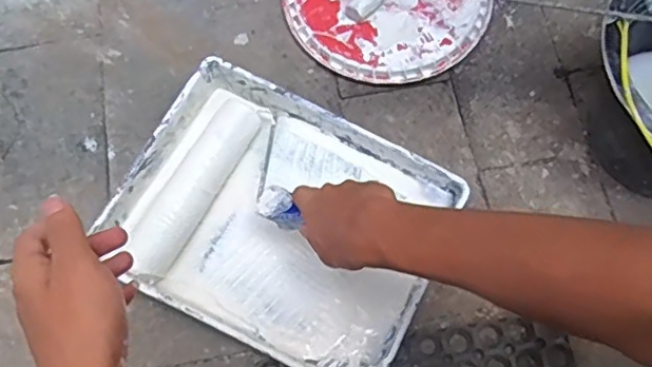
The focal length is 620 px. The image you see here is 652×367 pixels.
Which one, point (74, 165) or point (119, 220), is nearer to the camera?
point (119, 220)

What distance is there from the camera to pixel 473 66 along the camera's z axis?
837 mm

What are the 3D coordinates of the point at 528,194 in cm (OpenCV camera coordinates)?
(25.3, 1.4, 77.5)

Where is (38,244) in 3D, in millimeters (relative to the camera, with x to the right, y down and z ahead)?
(-175, 37, 389)

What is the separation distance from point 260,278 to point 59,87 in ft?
1.300

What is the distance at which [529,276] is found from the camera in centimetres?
35.7

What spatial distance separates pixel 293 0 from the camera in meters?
0.871

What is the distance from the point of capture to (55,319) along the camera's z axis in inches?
13.20

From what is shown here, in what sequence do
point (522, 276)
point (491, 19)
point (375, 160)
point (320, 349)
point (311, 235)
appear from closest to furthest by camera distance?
1. point (522, 276)
2. point (311, 235)
3. point (320, 349)
4. point (375, 160)
5. point (491, 19)

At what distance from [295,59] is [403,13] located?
16.0 cm

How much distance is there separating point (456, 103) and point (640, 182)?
0.800 ft

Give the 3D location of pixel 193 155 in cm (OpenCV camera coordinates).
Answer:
(-15.5, -3.3, 73.7)

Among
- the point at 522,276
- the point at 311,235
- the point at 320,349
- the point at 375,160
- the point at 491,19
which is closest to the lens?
the point at 522,276

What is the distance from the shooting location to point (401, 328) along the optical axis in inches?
26.97

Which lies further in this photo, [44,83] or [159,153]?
[44,83]

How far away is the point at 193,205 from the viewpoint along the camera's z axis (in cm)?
73.9

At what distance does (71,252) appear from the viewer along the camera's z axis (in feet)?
1.185

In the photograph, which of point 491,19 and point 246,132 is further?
point 491,19

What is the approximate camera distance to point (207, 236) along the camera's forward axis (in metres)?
0.748

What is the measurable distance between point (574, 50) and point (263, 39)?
42.8cm

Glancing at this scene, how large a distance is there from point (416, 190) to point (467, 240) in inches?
14.23

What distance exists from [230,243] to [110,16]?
388 millimetres

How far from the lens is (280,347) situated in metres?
0.689
